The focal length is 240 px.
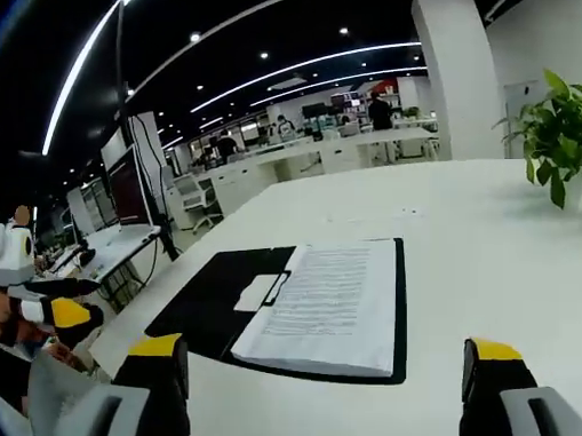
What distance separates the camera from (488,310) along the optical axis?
222mm

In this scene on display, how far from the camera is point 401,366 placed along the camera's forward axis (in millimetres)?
210

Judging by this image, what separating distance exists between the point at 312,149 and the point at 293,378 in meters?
2.65

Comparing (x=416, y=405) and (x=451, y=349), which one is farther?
(x=451, y=349)

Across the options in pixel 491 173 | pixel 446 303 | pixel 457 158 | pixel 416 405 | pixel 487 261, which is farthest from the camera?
pixel 457 158

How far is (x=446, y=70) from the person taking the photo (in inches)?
72.93

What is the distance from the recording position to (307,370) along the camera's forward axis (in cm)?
24.6

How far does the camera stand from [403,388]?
185 mm

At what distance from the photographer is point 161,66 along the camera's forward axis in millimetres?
2712

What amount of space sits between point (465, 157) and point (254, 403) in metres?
2.95

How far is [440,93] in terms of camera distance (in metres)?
2.08

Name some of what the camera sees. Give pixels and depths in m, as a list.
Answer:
- pages (327, 307): 0.329 m
- folder (213, 291): 0.483 m

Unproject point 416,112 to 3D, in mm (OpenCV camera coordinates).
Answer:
(2827, -2536, 4702)

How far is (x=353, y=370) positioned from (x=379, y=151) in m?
4.91

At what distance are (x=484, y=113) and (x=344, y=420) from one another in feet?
9.89

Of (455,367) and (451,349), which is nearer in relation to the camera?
(455,367)

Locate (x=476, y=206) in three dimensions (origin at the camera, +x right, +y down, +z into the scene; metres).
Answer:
(0.469, -0.040, 0.486)

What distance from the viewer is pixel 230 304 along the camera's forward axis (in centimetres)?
42.1
